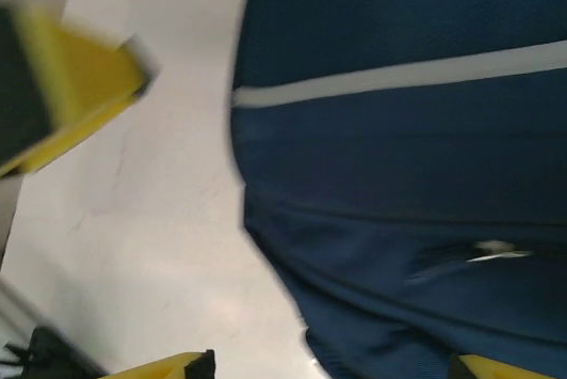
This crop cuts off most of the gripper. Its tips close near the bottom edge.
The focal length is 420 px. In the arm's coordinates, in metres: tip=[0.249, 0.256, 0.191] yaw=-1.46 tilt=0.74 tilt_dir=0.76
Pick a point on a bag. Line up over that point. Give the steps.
Bag: at (450, 132)
Going straight down, the gripper lands at: (438, 326)
Gap right in the picture ≈ 0.011 m
Gap up in the picture ≈ 0.076 m
Picture right, in the arm's axes = (cos(yaw), sin(yaw)) = (cos(-1.46), sin(-1.46)) = (0.111, -0.994)
Picture up, in the arm's axes = (-sin(yaw), cos(yaw)) = (0.994, 0.111)
Move = gap right × picture right + gap up × picture up = 0.011 × (0.111, -0.994) + 0.076 × (0.994, 0.111) = (0.077, -0.002) m
New position = tip + move = (0.249, 0.256) + (0.077, -0.002) = (0.326, 0.254) m
Distance to move = √(0.077² + (-0.002)²) = 0.077 m
Already lined up (within 0.02 m)? 0.077 ≥ 0.02, so no
